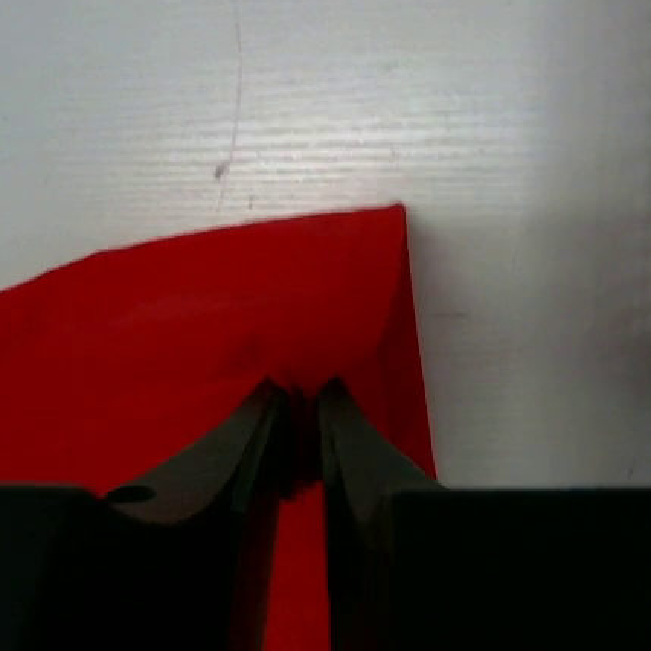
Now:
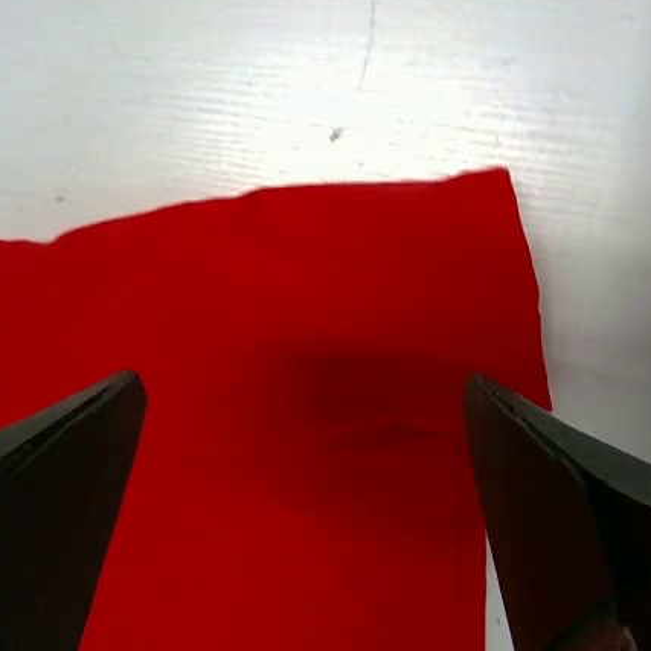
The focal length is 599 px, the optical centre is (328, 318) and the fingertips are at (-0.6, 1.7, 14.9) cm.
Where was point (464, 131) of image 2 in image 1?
[355, 148]
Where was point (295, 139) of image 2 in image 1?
[178, 181]
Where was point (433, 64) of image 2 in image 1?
[311, 81]
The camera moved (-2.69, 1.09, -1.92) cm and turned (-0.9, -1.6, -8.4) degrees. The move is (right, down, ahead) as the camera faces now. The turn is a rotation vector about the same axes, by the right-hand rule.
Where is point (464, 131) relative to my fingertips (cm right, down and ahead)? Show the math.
Same point in image 1: (355, 148)
Lens distortion: small
With the camera's turn undone = (355, 148) rotated by (0.9, 1.6, 8.4) degrees = (397, 144)
Parallax in x = 397 − 464 = -67 px
Pixels from centre = 397 − 328 = 69 px
Depth = (focal length × move right − pixels from centre × move ahead) / parallax = (599 × (-2.69) − 69 × (-1.92)) / (-67) = (-1611.31 − (-132.48)) / (-67) = -1478.83 / (-67) = 22.1 cm
Right of the camera = (x − centre x) × depth / focal length = (464 − 328) × 22.1 / 599 = 5.0 cm
Down from the camera = (y − centre y) × depth / focal length = (131 − 318) × 22.1 / 599 = -6.9 cm
Offset = (right, down, depth) − fingertips = (5.0, -6.9, 22.1) − (-0.6, 1.7, 14.9) = (5.6, -8.6, 7.2) cm
Would closing now pinch that exact spot? no
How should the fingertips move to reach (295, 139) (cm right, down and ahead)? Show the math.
Same point in image 1: (178, 181)
Lens distortion: small
With the camera's turn undone = (178, 181) rotated by (0.9, 1.6, 8.4) degrees = (217, 153)
Parallax in x = 217 − 295 = -78 px
Pixels from centre = 217 − 328 = -111 px
Depth = (focal length × move right − pixels from centre × move ahead) / parallax = (599 × (-2.69) − (-111) × (-1.92)) / (-78) = (-1611.31 − 213.12) / (-78) = -1824.43 / (-78) = 23.4 cm
Right of the camera = (x − centre x) × depth / focal length = (295 − 328) × 23.4 / 599 = -1.3 cm
Down from the camera = (y − centre y) × depth / focal length = (139 − 318) × 23.4 / 599 = -7.0 cm
Offset = (right, down, depth) − fingertips = (-1.3, -7.0, 23.4) − (-0.6, 1.7, 14.9) = (-0.7, -8.7, 8.5) cm
Would closing now pinch that exact spot? no
